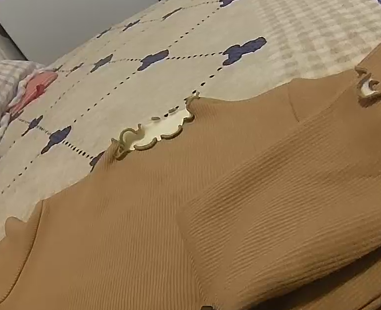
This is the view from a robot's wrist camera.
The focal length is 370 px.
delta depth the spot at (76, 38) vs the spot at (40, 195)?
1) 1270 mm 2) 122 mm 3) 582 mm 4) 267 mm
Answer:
1
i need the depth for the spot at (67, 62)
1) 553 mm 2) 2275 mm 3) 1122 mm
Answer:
3
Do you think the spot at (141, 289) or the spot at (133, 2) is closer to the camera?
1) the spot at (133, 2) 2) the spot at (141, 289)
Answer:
2
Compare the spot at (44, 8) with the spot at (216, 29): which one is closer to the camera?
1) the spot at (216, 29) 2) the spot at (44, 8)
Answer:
1
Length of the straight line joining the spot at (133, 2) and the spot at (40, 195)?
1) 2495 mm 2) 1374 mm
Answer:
2
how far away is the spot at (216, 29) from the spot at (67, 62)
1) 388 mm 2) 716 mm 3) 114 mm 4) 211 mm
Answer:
2
